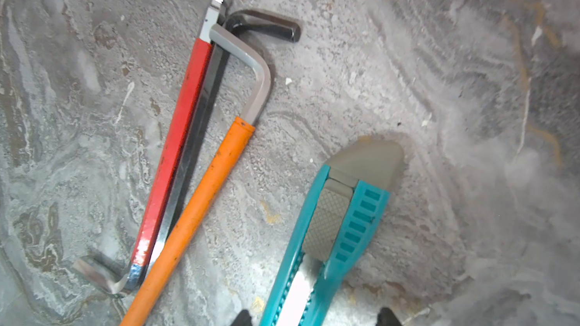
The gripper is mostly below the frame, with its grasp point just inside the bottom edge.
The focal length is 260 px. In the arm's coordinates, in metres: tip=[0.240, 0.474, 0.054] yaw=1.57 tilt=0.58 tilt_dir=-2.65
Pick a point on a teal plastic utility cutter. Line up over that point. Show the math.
Teal plastic utility cutter: pixel (338, 225)
Going straight down, the gripper lands at: (325, 297)
Offset right in the picture ~ 0.007 m
Offset up in the picture ~ 0.031 m
Picture right, in the arm's axes = (cos(yaw), sin(yaw)) = (cos(1.57), sin(1.57)) = (0.001, 1.000)
Picture up, in the arm's axes = (-sin(yaw), cos(yaw)) = (-1.000, 0.001)
Move = offset right * picture right + offset up * picture up = 0.007 * (0.001, 1.000) + 0.031 * (-1.000, 0.001) = (-0.031, 0.007) m
New position = tip + move = (0.240, 0.474) + (-0.031, 0.007) = (0.209, 0.481) m
Distance to move = sqrt((-0.031)**2 + 0.007**2) = 0.032 m
Lined up to begin with (within 0.02 m)? 0.032 >= 0.02, so no
